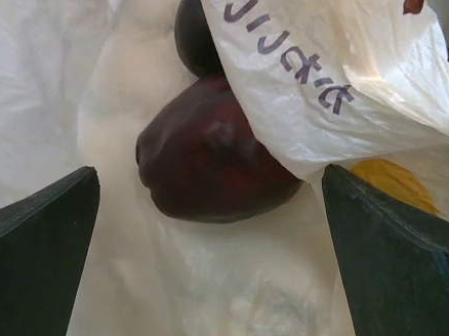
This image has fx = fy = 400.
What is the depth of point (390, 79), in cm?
11.0
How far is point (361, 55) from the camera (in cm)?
11.1
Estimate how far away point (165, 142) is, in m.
0.198
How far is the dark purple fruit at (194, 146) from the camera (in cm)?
20.7
